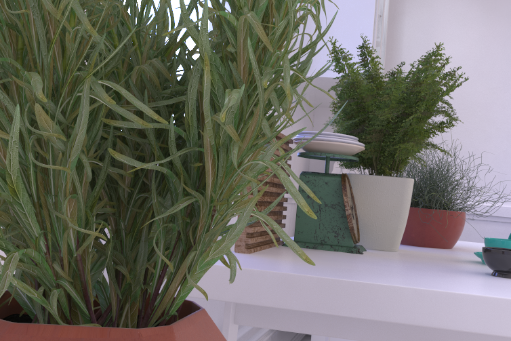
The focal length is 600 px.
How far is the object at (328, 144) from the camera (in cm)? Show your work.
Edges: (293, 139), (364, 145)
True size ~ 16.3 cm
Apparent size = sqrt((364 - 293)**2 + (145 - 139)**2) = 71 px
Depth = focal length * true size / apparent size = 600 * 16.3 / 71 = 137.7 cm
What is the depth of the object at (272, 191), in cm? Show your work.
Edges: (291, 139), (247, 254)
True size ~ 24.9 cm
Apparent size = sqrt((291 - 247)**2 + (254 - 139)**2) = 123 px
Depth = focal length * true size / apparent size = 600 * 24.9 / 123 = 121.5 cm
